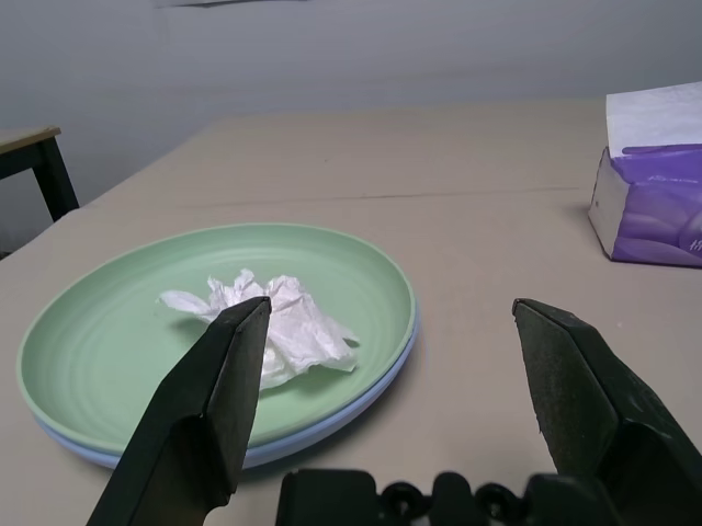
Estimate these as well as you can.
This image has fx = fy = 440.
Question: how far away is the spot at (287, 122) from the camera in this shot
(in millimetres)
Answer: 880 millimetres

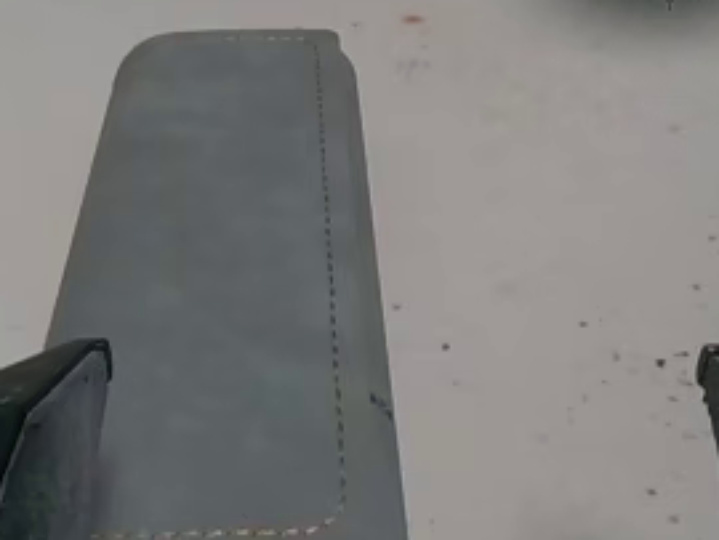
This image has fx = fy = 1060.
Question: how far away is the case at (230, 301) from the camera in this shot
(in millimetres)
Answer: 171 millimetres

